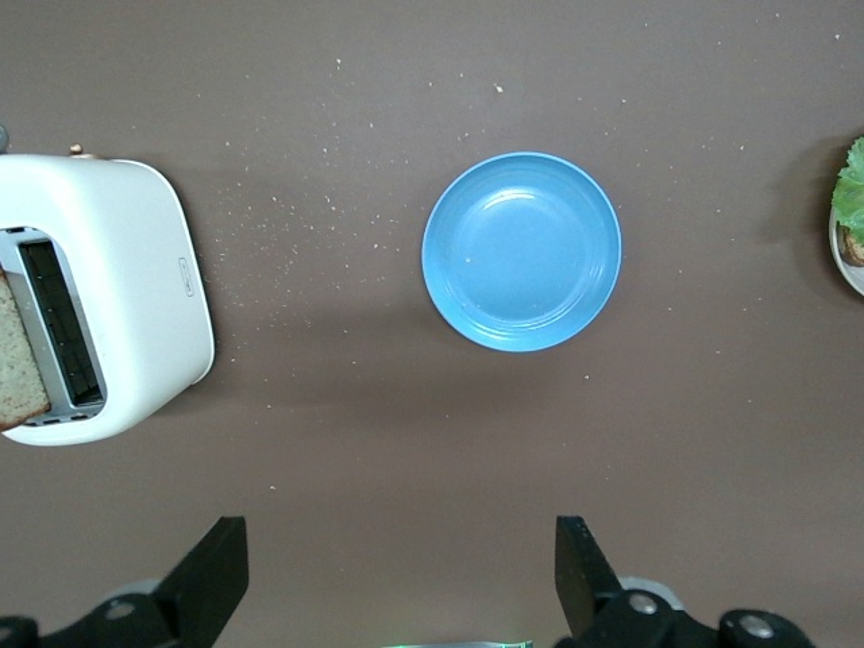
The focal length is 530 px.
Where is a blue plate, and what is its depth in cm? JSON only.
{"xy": [523, 235], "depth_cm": 53.0}
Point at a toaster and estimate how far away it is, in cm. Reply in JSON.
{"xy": [97, 255], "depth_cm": 38.1}
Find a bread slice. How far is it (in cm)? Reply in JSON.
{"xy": [22, 390], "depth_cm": 38.1}
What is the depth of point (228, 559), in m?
0.137
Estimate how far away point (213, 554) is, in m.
0.128
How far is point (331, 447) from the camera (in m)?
0.593
